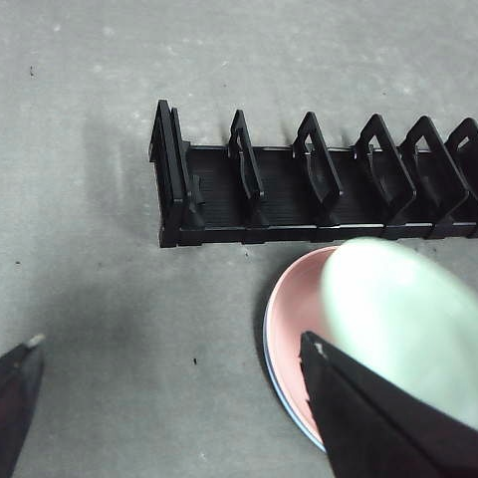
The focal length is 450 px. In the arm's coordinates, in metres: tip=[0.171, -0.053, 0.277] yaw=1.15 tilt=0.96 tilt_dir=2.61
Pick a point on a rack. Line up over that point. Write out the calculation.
Rack: at (315, 190)
Going straight down, the gripper lands at: (119, 472)
Offset right in the image: about 0.182 m
Offset up in the image: about 0.258 m
Image right, in the arm's axes = (cos(yaw), sin(yaw)) = (cos(1.15), sin(1.15)) = (0.408, 0.913)
Image up, in the arm's axes = (-sin(yaw), cos(yaw)) = (-0.913, 0.408)
Move = offset right * image right + offset up * image up = 0.182 * (0.408, 0.913) + 0.258 * (-0.913, 0.408) = (-0.161, 0.271) m
Target = tip + move = (0.171, -0.053) + (-0.161, 0.271) = (0.010, 0.218) m
Length of the move = sqrt((-0.161)^2 + 0.271^2) = 0.315 m
Lined up already (within 0.02 m)? 0.315 >= 0.02, so no
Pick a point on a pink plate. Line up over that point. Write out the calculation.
Pink plate: at (295, 310)
Going straight down, the gripper lands at: (119, 472)
Offset right in the image: about 0.149 m
Offset up in the image: about 0.131 m
Image right, in the arm's axes = (cos(yaw), sin(yaw)) = (cos(1.15), sin(1.15)) = (0.408, 0.913)
Image up, in the arm's axes = (-sin(yaw), cos(yaw)) = (-0.913, 0.408)
Move = offset right * image right + offset up * image up = 0.149 * (0.408, 0.913) + 0.131 * (-0.913, 0.408) = (-0.059, 0.189) m
Target = tip + move = (0.171, -0.053) + (-0.059, 0.189) = (0.112, 0.136) m
Length of the move = sqrt((-0.059)^2 + 0.189^2) = 0.198 m
Lined up already (within 0.02 m)? 0.198 >= 0.02, so no
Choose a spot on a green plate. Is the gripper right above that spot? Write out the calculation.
Green plate: at (404, 319)
Going straight down, the gripper lands at: (119, 472)
Offset right in the image: about 0.233 m
Offset up in the image: about 0.116 m
Image right, in the arm's axes = (cos(yaw), sin(yaw)) = (cos(1.15), sin(1.15)) = (0.408, 0.913)
Image up, in the arm's axes = (-sin(yaw), cos(yaw)) = (-0.913, 0.408)
Move = offset right * image right + offset up * image up = 0.233 * (0.408, 0.913) + 0.116 * (-0.913, 0.408) = (-0.011, 0.260) m
Target = tip + move = (0.171, -0.053) + (-0.011, 0.260) = (0.160, 0.207) m
Length of the move = sqrt((-0.011)^2 + 0.260^2) = 0.260 m
Lined up (within 0.02 m)? 0.260 >= 0.02, so no
